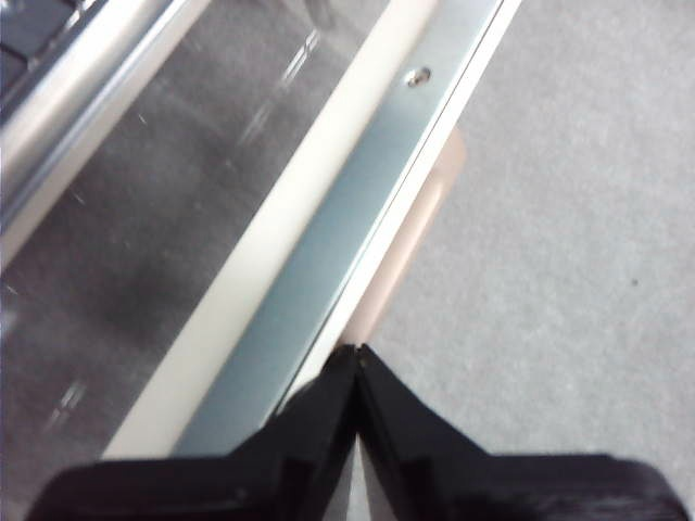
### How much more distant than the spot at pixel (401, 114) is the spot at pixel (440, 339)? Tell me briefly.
Estimated 12.9 cm.

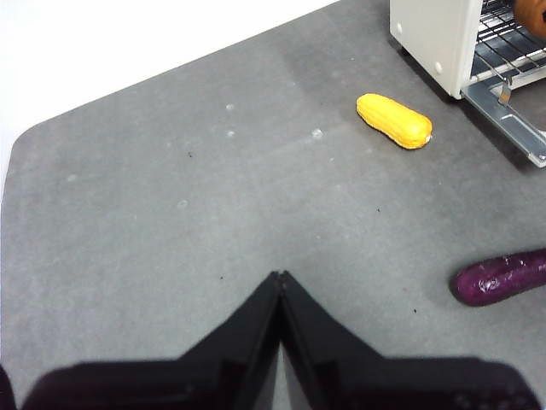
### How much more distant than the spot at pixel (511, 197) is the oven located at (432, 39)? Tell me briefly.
Estimated 7.9 cm.

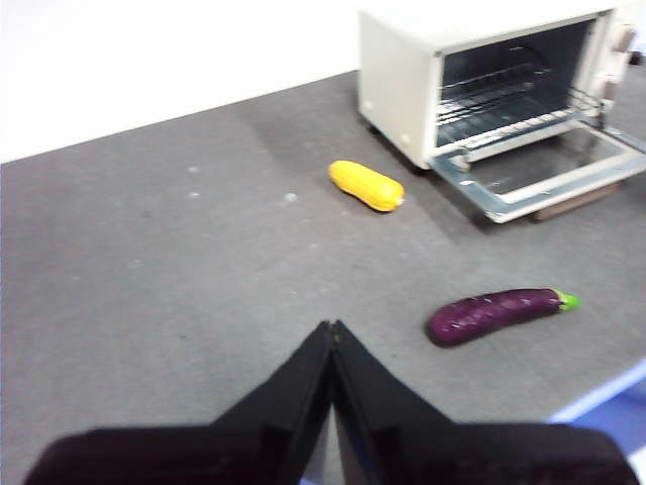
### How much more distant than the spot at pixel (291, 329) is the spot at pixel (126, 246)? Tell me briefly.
Estimated 11.5 cm.

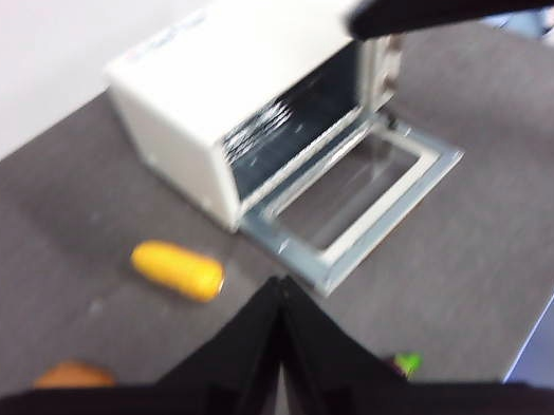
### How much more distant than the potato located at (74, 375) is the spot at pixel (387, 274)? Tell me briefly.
Estimated 9.1 cm.

